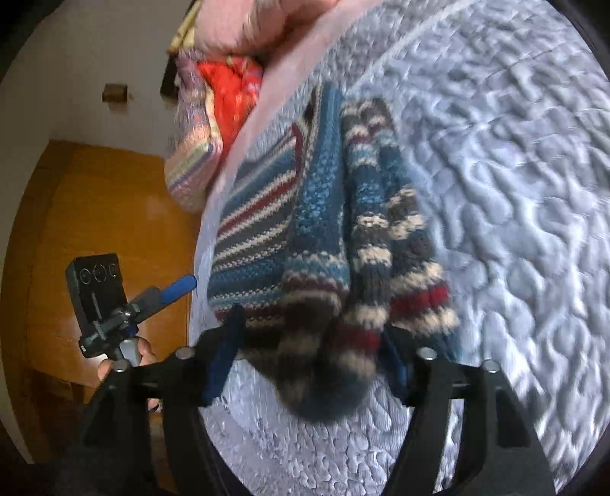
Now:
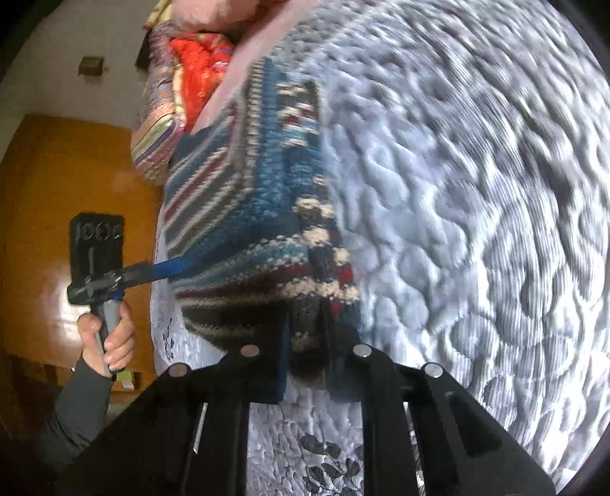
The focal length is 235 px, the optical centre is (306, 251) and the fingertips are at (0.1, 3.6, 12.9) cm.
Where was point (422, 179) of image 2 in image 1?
[522, 195]
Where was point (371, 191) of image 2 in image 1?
[475, 208]
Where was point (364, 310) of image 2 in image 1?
[471, 327]
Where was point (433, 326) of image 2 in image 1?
[538, 333]
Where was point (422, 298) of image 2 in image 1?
[528, 308]
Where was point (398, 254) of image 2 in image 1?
[506, 268]
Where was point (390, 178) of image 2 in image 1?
[492, 194]
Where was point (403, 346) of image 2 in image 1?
[513, 357]
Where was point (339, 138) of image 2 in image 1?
[427, 156]
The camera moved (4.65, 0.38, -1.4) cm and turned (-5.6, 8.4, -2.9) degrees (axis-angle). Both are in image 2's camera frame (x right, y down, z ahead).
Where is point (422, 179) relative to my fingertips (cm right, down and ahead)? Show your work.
In image 1: (522, 195)
Lens distortion: too large to triangulate
Estimated depth ≈ 11.8 cm
Right of the camera ≈ 6.7 cm
Down from the camera ≈ -4.1 cm
Offset = (right, down, depth) − fingertips = (6.7, -4.1, 11.8) − (0.1, 3.6, 12.9) = (6.6, -7.7, -1.1) cm
Between the fingers? no
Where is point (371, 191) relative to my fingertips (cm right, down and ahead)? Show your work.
In image 1: (475, 208)
Lens distortion: too large to triangulate
Estimated depth ≈ 14.4 cm
Right of the camera ≈ 4.2 cm
Down from the camera ≈ -3.9 cm
Offset = (right, down, depth) − fingertips = (4.2, -3.9, 14.4) − (0.1, 3.6, 12.9) = (4.1, -7.5, 1.5) cm
Between the fingers? no
